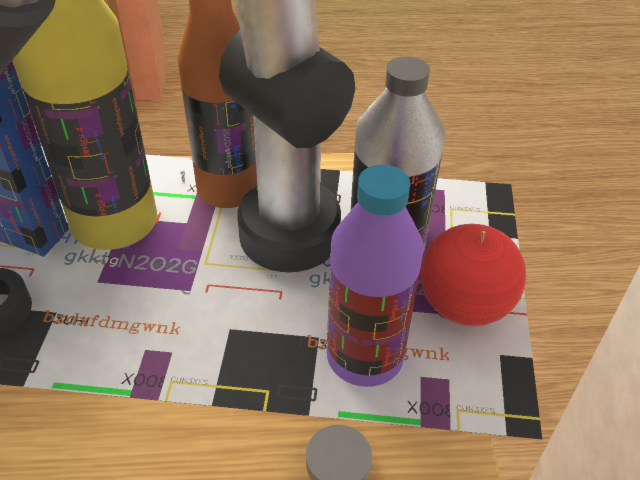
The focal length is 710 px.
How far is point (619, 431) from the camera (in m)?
0.94
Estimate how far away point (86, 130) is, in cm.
51.7
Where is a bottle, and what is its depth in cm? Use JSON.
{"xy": [373, 280], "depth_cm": 43.3}
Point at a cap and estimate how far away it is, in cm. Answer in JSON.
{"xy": [338, 454], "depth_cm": 47.0}
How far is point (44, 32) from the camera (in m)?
0.47
